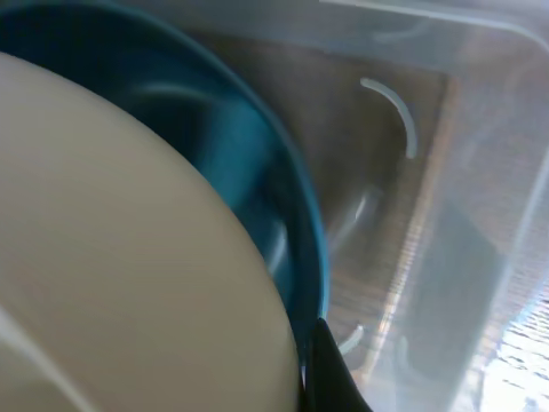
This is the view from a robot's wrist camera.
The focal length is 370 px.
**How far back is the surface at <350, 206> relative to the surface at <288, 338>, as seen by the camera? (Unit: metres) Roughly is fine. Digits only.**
0.10

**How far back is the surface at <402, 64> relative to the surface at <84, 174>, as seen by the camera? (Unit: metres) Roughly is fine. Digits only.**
0.09

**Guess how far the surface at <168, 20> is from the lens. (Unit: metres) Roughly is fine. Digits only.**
0.17

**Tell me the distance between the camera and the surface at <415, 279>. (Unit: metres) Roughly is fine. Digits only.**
0.18

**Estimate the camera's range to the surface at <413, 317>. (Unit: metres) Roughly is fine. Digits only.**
0.18

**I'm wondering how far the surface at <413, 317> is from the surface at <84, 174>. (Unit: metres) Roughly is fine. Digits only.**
0.17

